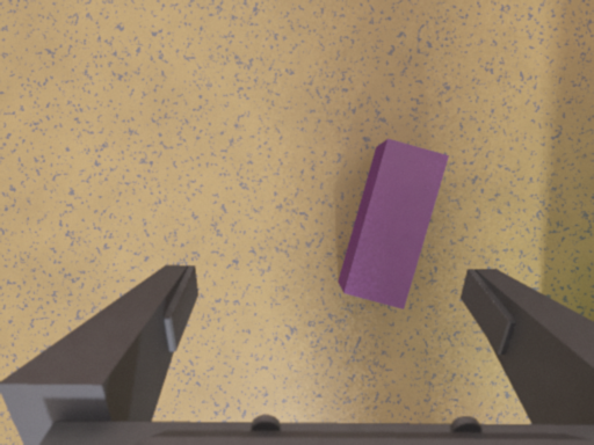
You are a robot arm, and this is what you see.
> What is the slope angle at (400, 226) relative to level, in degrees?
0
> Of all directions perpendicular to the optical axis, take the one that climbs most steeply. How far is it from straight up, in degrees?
87
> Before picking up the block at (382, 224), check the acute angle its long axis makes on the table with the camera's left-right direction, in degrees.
75
